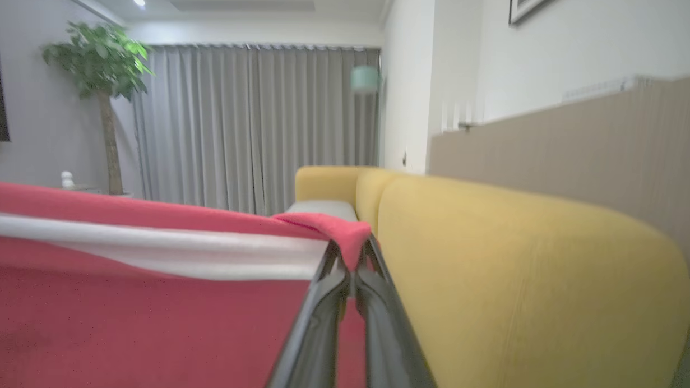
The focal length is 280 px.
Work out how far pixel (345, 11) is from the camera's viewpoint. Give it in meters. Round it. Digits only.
3.2
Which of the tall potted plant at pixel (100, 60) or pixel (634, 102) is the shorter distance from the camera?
pixel (634, 102)
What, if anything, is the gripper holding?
The gripper is holding a piece of red fabric with a white stripe.
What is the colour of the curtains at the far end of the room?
The curtains are grey.
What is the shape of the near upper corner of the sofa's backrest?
Smoothly rounded
